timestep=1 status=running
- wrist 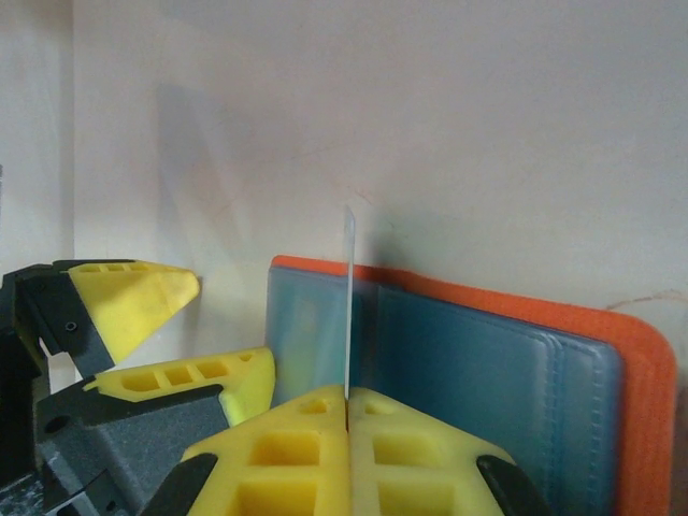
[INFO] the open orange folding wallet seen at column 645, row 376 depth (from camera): 0.08 meters
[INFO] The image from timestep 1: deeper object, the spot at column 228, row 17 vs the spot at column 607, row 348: the spot at column 228, row 17
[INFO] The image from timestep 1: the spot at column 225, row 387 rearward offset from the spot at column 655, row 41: 0.05 meters
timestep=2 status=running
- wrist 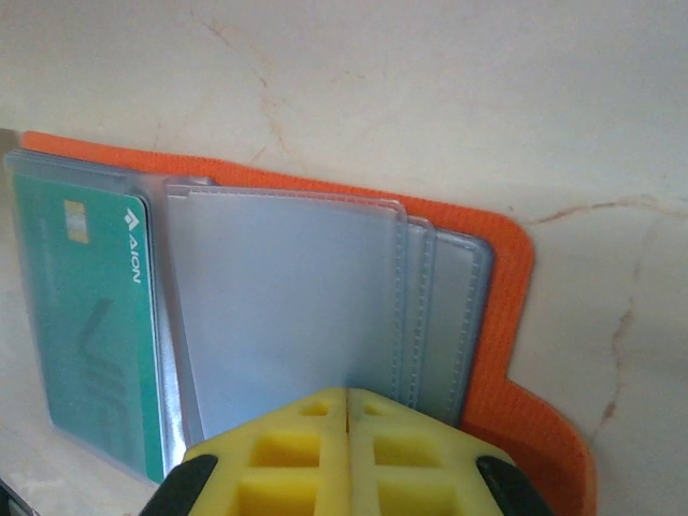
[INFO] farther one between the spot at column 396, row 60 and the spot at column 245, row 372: the spot at column 245, row 372
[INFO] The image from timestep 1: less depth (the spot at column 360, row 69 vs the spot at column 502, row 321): the spot at column 502, row 321
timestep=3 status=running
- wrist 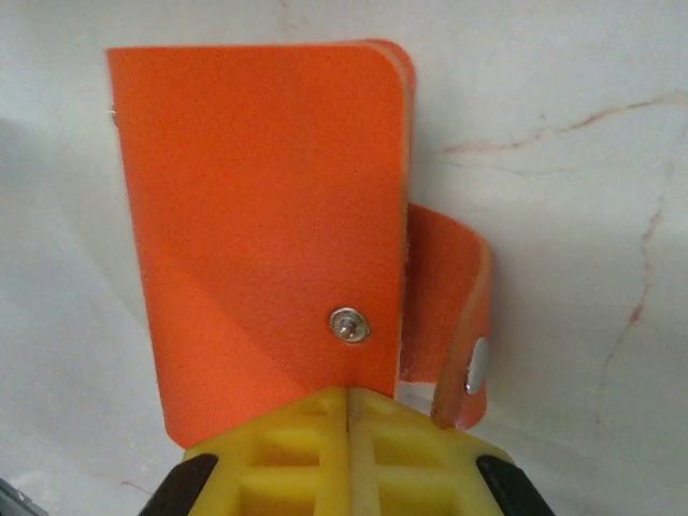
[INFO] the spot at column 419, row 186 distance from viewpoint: 0.08 meters
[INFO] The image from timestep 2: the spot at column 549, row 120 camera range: 0.06 meters
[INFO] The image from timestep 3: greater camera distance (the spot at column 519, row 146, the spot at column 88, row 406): the spot at column 88, row 406
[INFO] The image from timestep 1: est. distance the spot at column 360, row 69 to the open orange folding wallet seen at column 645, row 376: 0.12 meters
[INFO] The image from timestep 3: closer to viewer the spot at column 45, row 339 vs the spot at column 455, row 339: the spot at column 455, row 339
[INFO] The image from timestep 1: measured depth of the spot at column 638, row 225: 0.08 meters
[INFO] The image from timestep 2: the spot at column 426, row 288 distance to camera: 0.08 meters
